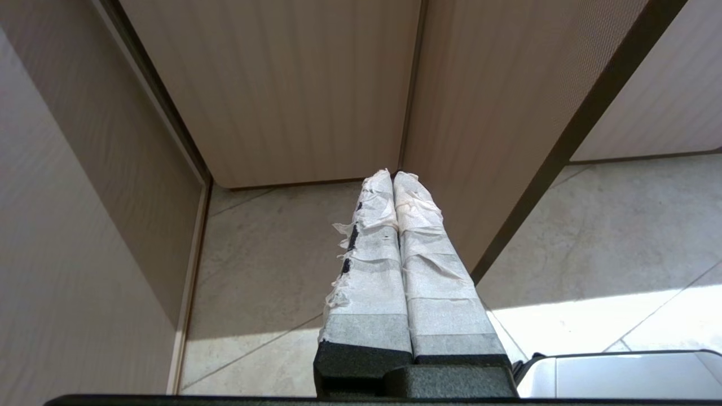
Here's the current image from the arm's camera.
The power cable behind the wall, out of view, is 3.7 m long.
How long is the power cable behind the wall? 3.7 m
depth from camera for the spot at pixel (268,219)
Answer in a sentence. The range from the camera to the spot at pixel (268,219) is 86.4 cm.
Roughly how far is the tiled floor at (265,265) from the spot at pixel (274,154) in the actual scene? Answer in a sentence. The Euclidean distance from the tiled floor at (265,265) to the spot at pixel (274,154) measures 24.0 cm.
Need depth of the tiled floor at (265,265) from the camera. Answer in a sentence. The camera is separated from the tiled floor at (265,265) by 80.0 cm.
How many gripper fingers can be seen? Two gripper fingers can be seen.
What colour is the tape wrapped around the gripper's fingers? White
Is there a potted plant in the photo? No, there is no potted plant in view.
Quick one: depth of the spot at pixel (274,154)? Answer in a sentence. The camera is separated from the spot at pixel (274,154) by 77.8 cm.
